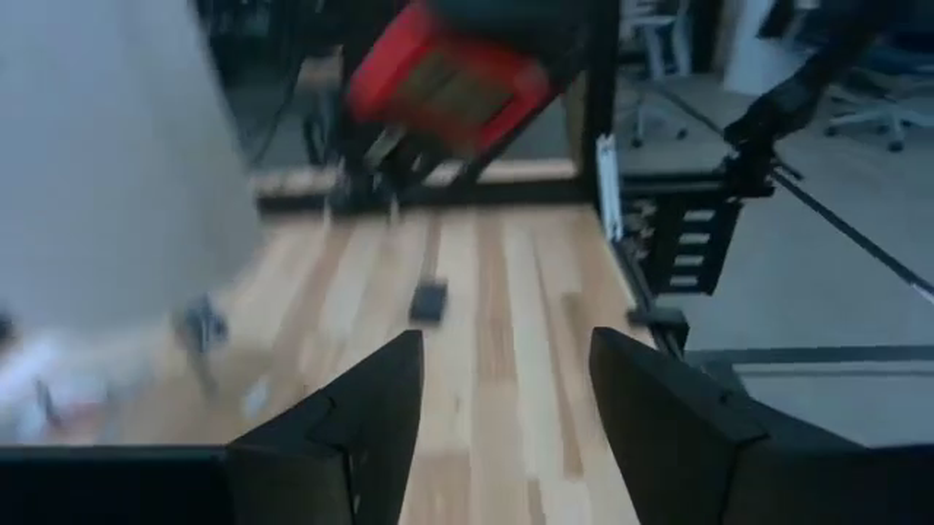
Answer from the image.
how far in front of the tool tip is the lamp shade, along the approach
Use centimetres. 14.8
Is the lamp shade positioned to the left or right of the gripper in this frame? left
